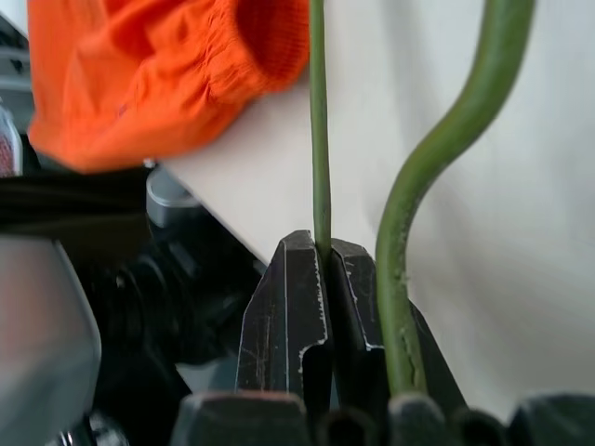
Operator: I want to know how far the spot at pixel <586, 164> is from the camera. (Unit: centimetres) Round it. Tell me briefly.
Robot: Somewhere near 10 cm.
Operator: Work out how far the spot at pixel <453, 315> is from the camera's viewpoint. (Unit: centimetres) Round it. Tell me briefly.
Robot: I'd estimate 13 cm.
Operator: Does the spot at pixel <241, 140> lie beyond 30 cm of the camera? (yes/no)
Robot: no
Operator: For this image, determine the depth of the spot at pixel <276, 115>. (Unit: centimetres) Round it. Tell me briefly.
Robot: Approximately 16 cm.
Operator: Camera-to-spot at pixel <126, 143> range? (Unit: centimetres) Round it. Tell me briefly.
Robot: About 21 cm.
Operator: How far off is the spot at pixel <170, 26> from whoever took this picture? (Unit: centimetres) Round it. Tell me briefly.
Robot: 18 cm, roughly.
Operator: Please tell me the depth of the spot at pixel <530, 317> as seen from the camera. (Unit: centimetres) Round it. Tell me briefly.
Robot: I'd say 11 cm.
